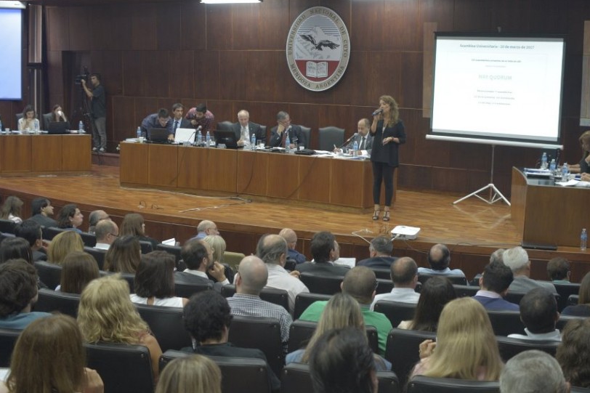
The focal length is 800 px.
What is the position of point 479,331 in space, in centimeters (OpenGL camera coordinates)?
(67, -49, -292)

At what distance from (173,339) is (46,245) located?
324cm

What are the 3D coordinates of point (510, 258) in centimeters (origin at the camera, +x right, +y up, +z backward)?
(148, -42, -549)

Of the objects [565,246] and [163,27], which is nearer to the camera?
[565,246]

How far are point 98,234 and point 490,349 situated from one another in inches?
158

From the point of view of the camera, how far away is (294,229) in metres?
8.47

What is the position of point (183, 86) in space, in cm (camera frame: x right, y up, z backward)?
(-195, 193, -1406)

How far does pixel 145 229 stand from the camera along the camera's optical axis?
9.35 metres

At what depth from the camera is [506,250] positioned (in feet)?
18.3

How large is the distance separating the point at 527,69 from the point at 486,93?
2.10 ft

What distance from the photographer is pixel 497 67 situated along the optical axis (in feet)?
34.8

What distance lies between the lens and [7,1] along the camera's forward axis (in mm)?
14438

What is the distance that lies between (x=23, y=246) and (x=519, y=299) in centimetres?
306

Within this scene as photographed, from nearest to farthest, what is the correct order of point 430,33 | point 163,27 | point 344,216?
point 344,216 → point 430,33 → point 163,27

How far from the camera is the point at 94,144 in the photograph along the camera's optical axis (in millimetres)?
14854

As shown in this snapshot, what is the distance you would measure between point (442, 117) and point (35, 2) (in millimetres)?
8136

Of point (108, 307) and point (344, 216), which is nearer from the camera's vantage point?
point (108, 307)

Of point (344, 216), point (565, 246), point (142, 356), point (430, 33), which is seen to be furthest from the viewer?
point (430, 33)

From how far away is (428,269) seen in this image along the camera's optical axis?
5.88 metres

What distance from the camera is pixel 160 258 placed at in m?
4.16

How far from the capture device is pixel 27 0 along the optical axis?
14.5 m

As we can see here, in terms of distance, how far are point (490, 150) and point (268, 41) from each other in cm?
409

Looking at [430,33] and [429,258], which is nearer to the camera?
[429,258]
